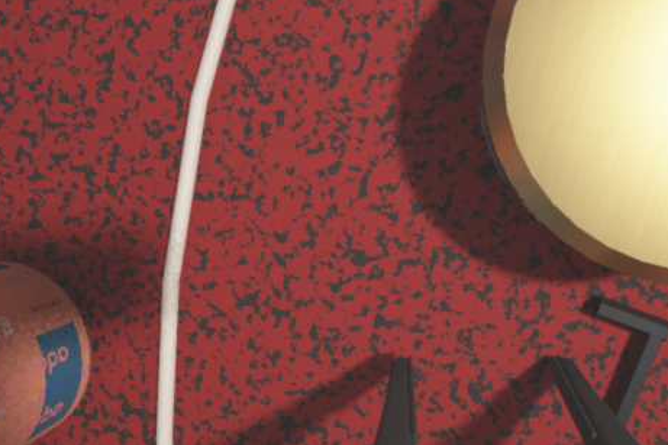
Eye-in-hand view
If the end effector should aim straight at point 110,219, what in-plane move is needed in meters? 0.105 metres left; 0.031 metres up
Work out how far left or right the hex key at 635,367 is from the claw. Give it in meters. 0.038 metres right
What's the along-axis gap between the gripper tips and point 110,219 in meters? 0.027 metres
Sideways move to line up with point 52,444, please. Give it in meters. 0.127 metres left
